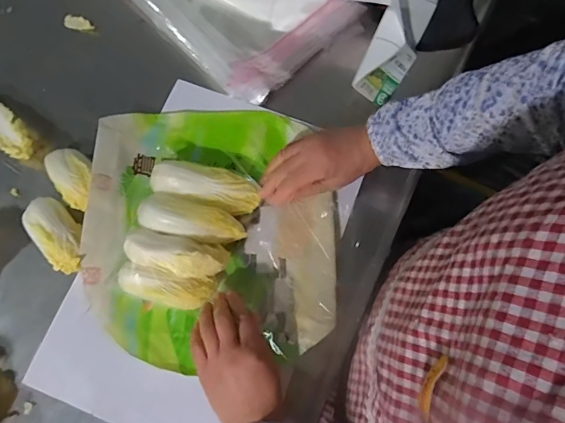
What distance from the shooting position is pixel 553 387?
0.579 ft

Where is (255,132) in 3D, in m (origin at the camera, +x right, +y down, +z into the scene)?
(-0.036, -0.107, 0.565)

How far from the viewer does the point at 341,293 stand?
0.517m

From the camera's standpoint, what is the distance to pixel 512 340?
0.195m

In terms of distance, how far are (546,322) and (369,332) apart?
0.258m

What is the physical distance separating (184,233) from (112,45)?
0.325 meters

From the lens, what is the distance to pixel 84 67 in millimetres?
601

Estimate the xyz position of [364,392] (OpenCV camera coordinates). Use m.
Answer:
(0.083, 0.182, 0.419)

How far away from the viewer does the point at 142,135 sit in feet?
1.800

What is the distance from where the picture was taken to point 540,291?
196 millimetres

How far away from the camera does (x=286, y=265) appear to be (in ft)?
1.678

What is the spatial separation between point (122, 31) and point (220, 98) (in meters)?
0.190

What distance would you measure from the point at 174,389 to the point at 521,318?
446 mm

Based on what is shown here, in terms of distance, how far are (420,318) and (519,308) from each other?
8.3 centimetres

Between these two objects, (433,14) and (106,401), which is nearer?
(106,401)

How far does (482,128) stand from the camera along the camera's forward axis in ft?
1.319

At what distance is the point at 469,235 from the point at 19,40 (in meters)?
0.663

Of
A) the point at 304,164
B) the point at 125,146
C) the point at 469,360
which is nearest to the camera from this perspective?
the point at 469,360

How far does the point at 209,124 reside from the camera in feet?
1.865

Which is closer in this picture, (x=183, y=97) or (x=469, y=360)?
(x=469, y=360)

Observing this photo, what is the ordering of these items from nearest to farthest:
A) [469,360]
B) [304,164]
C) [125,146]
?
[469,360]
[304,164]
[125,146]

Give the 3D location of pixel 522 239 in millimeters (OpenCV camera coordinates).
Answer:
(122, 14, 211)
